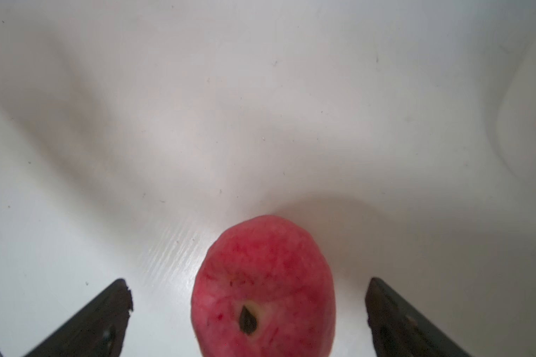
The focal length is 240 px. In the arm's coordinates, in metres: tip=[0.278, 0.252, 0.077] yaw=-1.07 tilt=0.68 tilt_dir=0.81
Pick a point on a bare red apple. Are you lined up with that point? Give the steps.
Bare red apple: pixel (264, 299)
Spot straight below the gripper: (244, 294)
Error right in the image ≈ 0.008 m
Error up in the image ≈ -0.002 m
Image right, in the arm's axes = (cos(yaw), sin(yaw)) = (cos(-1.07), sin(-1.07)) = (0.480, -0.877)
Image up, in the arm's axes = (-sin(yaw), cos(yaw)) = (0.877, 0.480)
Move = error right × image right + error up × image up = 0.008 × (0.480, -0.877) + (-0.002) × (0.877, 0.480) = (0.002, -0.008) m
Goal = tip + move = (0.278, 0.252) + (0.002, -0.008) = (0.280, 0.244) m
Length of the move = √(0.002² + (-0.008)²) = 0.008 m
Lined up (within 0.02 m)? 0.008 < 0.02, so yes
